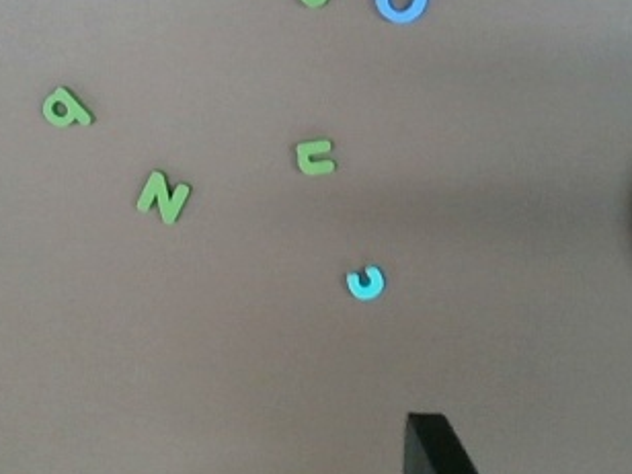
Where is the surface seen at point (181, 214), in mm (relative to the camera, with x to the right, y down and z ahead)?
(-98, -17, 573)

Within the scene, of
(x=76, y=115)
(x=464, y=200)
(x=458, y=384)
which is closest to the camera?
(x=76, y=115)

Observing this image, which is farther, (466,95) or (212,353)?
(212,353)

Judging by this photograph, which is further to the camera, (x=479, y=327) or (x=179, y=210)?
(x=479, y=327)

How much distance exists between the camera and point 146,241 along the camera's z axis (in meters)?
0.578

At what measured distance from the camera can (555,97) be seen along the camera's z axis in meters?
0.565

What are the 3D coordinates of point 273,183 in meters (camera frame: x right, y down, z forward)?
(-0.031, -0.039, 0.571)

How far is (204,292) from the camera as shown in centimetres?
59.2

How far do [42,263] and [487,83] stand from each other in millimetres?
346

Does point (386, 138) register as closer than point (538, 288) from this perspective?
Yes

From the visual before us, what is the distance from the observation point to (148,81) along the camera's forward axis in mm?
543

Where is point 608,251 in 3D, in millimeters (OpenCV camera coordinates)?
(207, 8, 601)

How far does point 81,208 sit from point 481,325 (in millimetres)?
306

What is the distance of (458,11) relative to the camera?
1.780ft

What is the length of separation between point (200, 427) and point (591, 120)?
36.6 centimetres

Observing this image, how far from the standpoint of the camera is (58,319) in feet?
1.941

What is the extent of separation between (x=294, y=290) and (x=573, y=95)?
9.43 inches

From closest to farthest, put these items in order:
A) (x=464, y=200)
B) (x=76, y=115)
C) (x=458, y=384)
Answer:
(x=76, y=115), (x=464, y=200), (x=458, y=384)

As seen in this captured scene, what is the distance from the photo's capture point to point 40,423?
61.6 cm

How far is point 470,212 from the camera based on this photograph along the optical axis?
1.923 feet

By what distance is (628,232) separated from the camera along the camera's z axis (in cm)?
59.8

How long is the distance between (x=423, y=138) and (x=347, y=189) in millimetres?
64

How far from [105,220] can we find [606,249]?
14.24 inches
